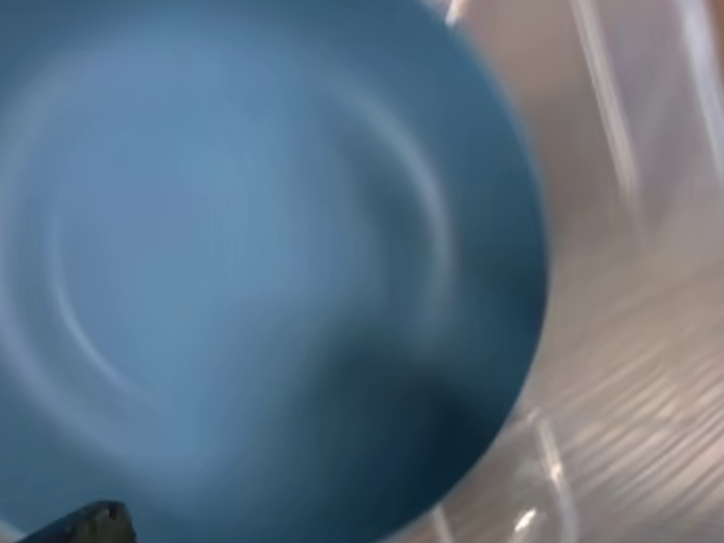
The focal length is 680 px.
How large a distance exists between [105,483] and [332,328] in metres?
0.091

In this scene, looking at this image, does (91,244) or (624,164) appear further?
(624,164)

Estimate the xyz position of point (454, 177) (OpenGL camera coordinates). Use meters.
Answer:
(0.036, 0.036, -0.262)

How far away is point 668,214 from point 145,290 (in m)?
0.260

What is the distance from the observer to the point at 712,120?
1.185 ft

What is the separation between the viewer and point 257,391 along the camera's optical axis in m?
0.255

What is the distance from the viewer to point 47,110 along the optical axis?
0.774 feet

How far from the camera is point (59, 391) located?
234mm

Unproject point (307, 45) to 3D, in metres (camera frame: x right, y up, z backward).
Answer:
(-0.019, 0.083, -0.260)

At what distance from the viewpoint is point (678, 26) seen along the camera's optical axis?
35.5 cm

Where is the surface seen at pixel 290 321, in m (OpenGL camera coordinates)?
(-0.025, -0.019, -0.261)

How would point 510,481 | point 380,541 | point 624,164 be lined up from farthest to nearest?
point 624,164 > point 510,481 > point 380,541

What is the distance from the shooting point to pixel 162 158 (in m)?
0.256

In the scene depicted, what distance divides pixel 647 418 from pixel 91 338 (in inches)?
10.35

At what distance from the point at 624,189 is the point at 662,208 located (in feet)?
0.090

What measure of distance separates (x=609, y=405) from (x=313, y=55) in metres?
0.217

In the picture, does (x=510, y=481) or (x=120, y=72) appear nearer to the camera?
(x=120, y=72)

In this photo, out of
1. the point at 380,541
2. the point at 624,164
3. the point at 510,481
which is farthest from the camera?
the point at 624,164

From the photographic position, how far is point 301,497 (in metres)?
0.234

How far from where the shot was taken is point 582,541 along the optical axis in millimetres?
322

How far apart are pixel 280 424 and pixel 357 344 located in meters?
0.041

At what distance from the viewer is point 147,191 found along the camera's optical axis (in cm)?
25.4

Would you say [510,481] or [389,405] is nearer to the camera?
[389,405]
